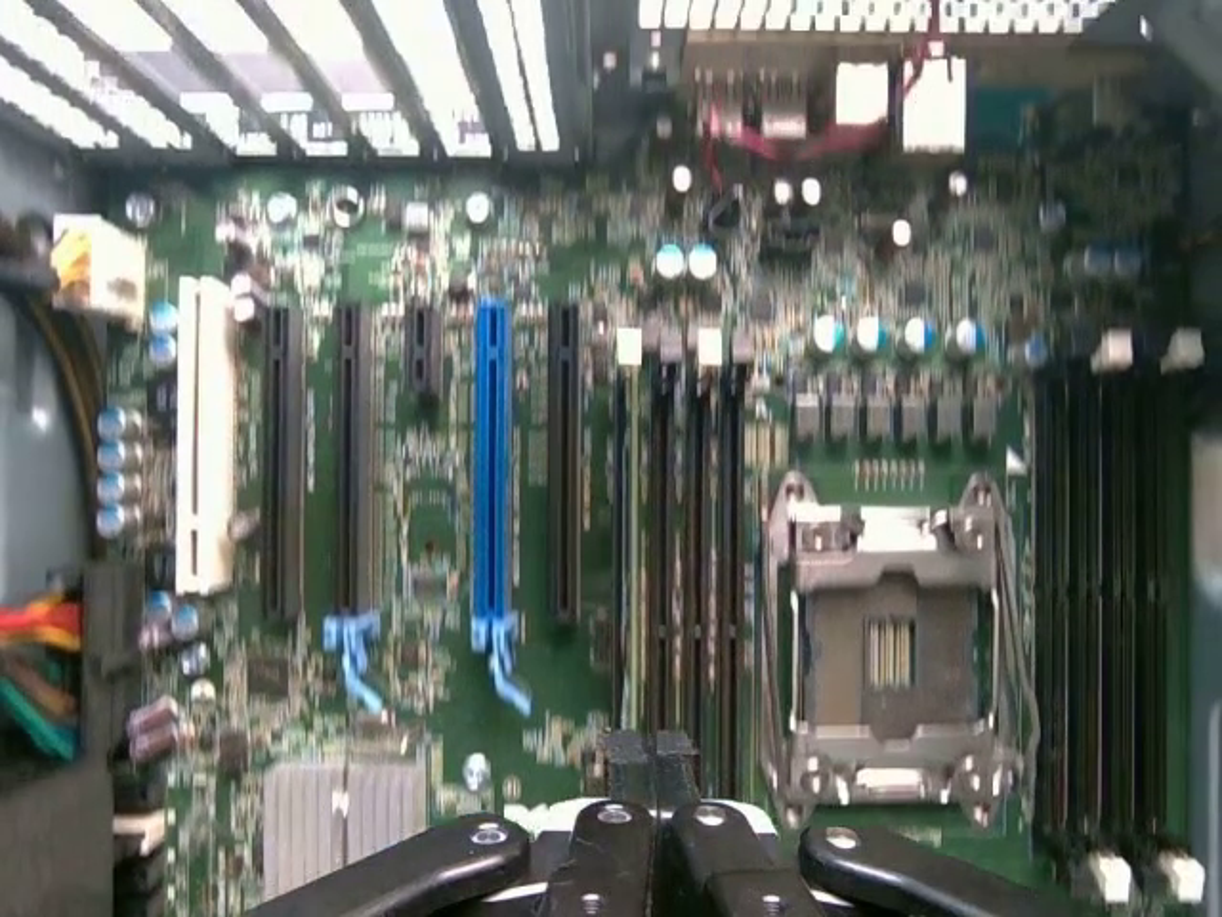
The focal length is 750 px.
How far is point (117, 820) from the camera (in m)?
0.214
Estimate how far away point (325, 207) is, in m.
0.222
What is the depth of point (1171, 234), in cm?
22.4
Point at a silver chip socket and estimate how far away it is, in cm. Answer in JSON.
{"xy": [892, 639], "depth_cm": 21.9}
